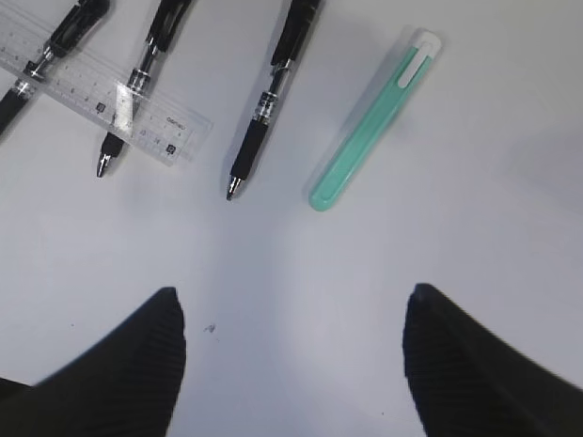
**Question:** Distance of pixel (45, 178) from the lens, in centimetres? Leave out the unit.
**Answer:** 30.6

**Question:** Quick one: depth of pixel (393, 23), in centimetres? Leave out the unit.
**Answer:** 28.5

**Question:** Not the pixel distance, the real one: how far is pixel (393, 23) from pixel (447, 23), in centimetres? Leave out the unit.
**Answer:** 3.3

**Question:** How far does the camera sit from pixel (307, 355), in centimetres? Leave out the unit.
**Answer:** 31.3

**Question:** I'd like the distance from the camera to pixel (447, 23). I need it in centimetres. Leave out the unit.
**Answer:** 28.3

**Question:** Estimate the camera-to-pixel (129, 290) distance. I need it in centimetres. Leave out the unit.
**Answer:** 31.3

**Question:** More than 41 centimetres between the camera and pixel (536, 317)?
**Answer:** no

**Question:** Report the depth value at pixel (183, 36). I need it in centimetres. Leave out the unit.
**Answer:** 29.1

